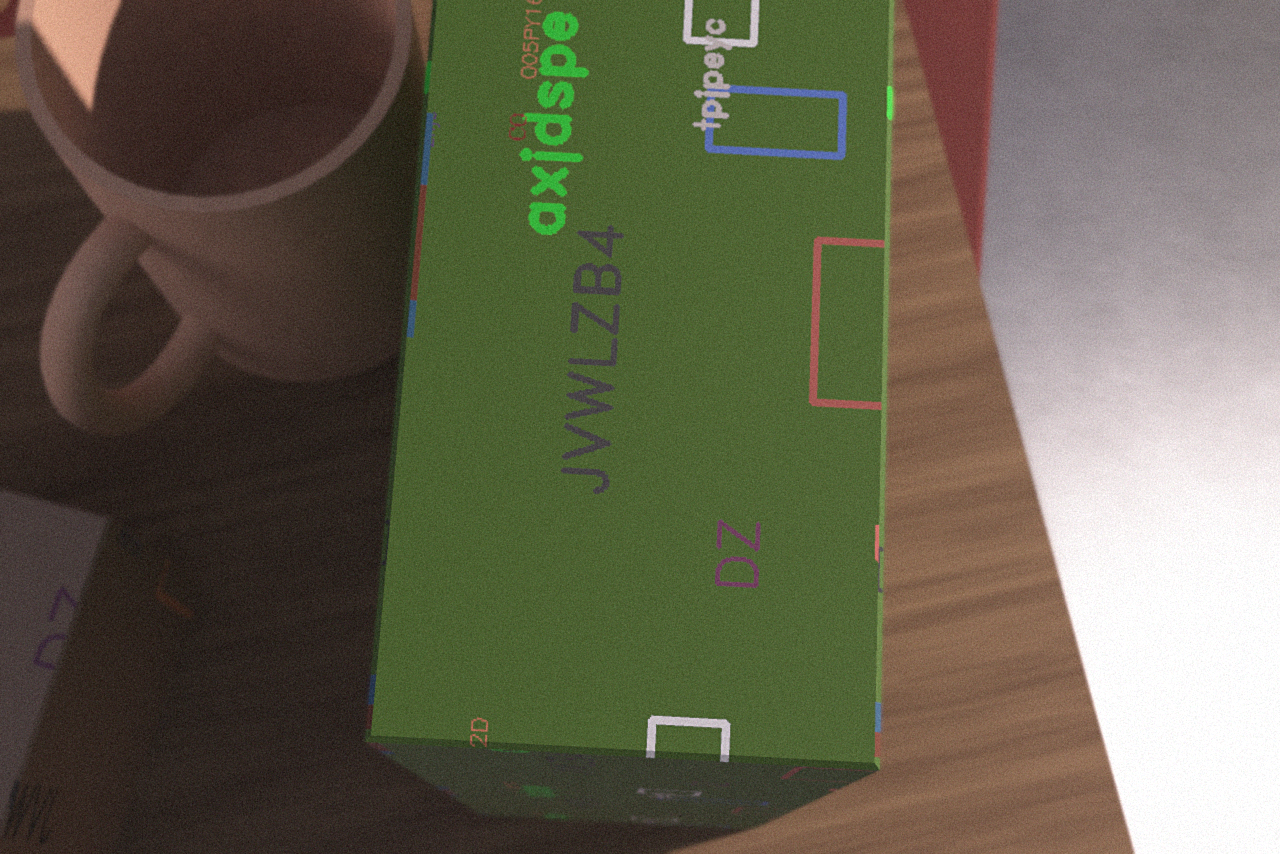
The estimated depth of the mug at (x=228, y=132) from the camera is 454 millimetres.
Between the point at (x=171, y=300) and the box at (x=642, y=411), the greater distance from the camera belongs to the point at (x=171, y=300).
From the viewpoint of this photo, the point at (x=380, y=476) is 436 millimetres away.
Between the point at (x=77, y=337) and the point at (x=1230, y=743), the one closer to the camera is the point at (x=77, y=337).
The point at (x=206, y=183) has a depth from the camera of 451 millimetres.
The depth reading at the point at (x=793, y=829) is 416 millimetres.
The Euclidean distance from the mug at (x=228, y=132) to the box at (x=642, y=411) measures 258 millimetres.
